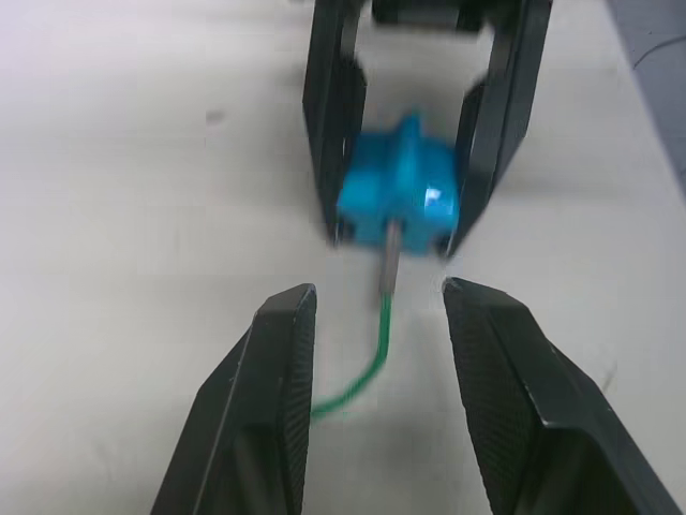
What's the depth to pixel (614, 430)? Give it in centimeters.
Maybe 5.9cm.

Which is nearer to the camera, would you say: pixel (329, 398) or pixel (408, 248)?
Pixel (329, 398) is nearer.

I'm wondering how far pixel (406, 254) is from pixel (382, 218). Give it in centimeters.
The distance is about 2.0cm.

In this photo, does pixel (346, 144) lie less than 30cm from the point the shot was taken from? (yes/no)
yes

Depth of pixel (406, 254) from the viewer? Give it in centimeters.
The depth is 13.2cm.

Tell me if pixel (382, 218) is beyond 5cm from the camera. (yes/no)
yes

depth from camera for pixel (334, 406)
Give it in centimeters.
10.5cm from the camera.

